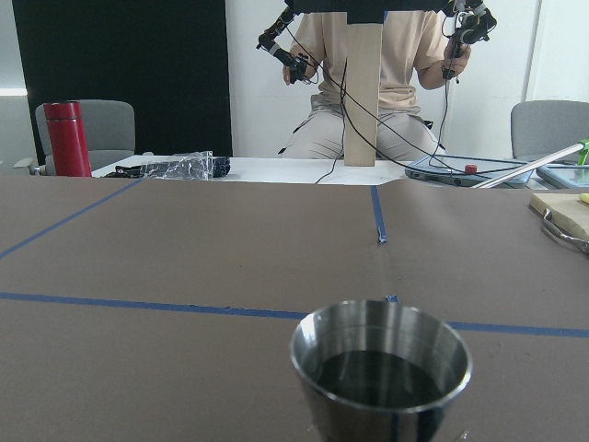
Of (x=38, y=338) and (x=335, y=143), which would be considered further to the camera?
(x=335, y=143)

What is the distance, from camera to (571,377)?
272 mm

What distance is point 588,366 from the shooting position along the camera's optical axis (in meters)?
0.281

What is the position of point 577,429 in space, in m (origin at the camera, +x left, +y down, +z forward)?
(-0.155, 0.113, 0.233)

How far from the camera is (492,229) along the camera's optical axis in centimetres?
51.5

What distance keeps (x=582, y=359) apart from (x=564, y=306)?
7.3 centimetres

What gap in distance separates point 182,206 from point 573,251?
48.1 cm

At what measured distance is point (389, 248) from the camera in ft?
1.524

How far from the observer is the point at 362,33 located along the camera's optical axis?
1183 mm

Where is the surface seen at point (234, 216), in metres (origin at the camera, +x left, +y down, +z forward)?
(0.080, -0.009, 0.565)

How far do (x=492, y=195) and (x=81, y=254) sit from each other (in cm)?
56.5

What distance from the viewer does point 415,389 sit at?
0.128m

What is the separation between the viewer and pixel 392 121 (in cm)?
161.1

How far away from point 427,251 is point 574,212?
0.214m

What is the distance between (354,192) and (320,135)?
92.9 centimetres

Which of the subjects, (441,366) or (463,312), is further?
(463,312)

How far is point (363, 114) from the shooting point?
1.248 metres

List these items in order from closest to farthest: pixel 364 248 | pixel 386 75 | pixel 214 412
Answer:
pixel 214 412
pixel 364 248
pixel 386 75

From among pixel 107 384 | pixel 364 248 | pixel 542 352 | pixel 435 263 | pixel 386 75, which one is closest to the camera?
pixel 107 384

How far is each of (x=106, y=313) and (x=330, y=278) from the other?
19.5 centimetres

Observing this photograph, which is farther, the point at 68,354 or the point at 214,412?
the point at 68,354

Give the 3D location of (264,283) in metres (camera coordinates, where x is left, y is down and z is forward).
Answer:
(0.028, 0.055, 0.393)

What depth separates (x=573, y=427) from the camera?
0.233 metres
